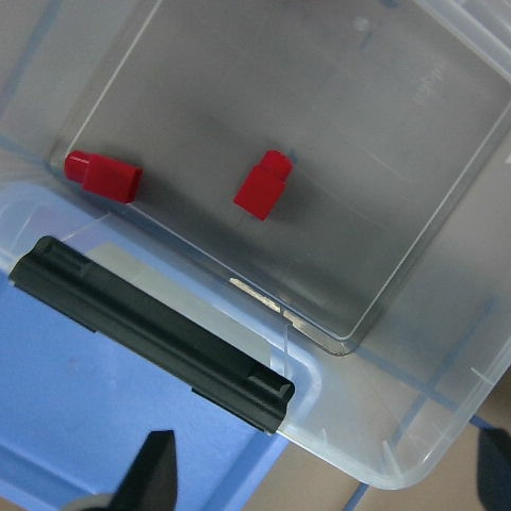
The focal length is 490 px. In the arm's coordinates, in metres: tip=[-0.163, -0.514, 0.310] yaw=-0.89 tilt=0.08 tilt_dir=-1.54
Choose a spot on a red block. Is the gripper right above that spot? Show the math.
Red block: at (110, 178)
Going straight down, the gripper lands at: (283, 269)
Error right in the picture: about -0.143 m
Error up in the picture: about 0.085 m
Picture right, in the arm's axes = (cos(yaw), sin(yaw)) = (cos(-0.89), sin(-0.89)) = (0.629, -0.777)
Picture up, in the arm's axes = (-sin(yaw), cos(yaw)) = (0.777, 0.629)
Move = error right * picture right + error up * picture up = -0.143 * (0.629, -0.777) + 0.085 * (0.777, 0.629) = (-0.024, 0.165) m
Target = tip + move = (-0.163, -0.514) + (-0.024, 0.165) = (-0.187, -0.349) m
Distance to move = sqrt((-0.024)^2 + 0.165^2) = 0.167 m
Lined up (within 0.02 m)? 0.167 >= 0.02, so no
